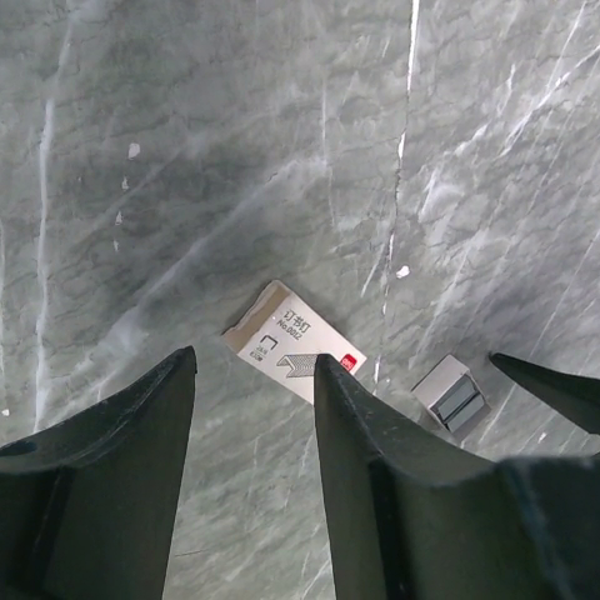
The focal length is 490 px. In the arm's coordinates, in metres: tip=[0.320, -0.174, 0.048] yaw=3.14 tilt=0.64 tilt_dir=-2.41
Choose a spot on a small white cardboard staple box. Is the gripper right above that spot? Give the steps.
Small white cardboard staple box: at (279, 336)
Where the gripper would land: (208, 309)
Gap right in the picture ~ 0.021 m
Gap up in the picture ~ -0.009 m
Picture right, in the arm's axes = (cos(yaw), sin(yaw)) = (cos(3.14), sin(3.14)) = (-1.000, 0.002)
Picture up, in the arm's axes = (-sin(yaw), cos(yaw)) = (-0.002, -1.000)
Move = gap right * picture right + gap up * picture up = 0.021 * (-1.000, 0.002) + (-0.009) * (-0.002, -1.000) = (-0.021, 0.009) m
Target = tip + move = (0.320, -0.174) + (-0.021, 0.009) = (0.299, -0.165) m
Length of the move = sqrt((-0.021)**2 + 0.009**2) = 0.023 m
Lined up (within 0.02 m)? 0.023 >= 0.02, so no
